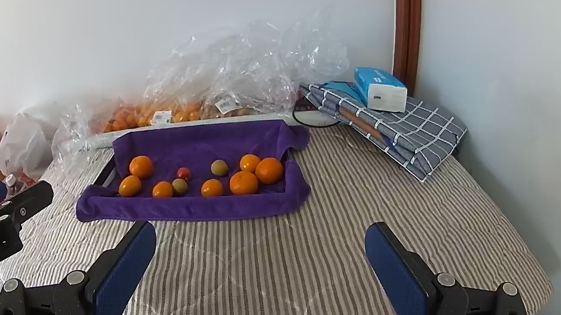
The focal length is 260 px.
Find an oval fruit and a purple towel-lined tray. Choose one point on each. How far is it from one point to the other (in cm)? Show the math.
Oval fruit: pixel (271, 170), depth ≈ 37.5 cm
Purple towel-lined tray: pixel (192, 147), depth ≈ 49.7 cm
Gap across the image ≈ 15.0 cm
Depth gap = 49.7 − 37.5 = 12.2 cm
Straight-line distance = √(gap across the image² + depth gap²) = √(15.0² + 12.2²) = 19.3 cm
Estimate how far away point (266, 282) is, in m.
0.264
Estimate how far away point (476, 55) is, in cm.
37.3
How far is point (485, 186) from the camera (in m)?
0.396
